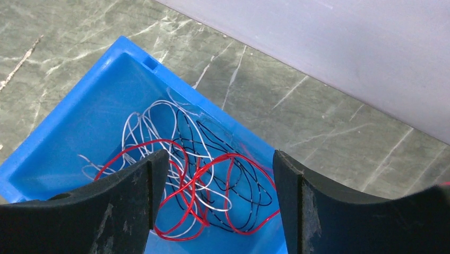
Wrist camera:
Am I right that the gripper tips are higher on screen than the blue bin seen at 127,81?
no

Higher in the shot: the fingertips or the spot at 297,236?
the fingertips

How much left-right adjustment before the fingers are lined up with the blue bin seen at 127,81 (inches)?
3.5 in left

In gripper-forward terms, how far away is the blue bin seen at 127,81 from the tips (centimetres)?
8.6 cm

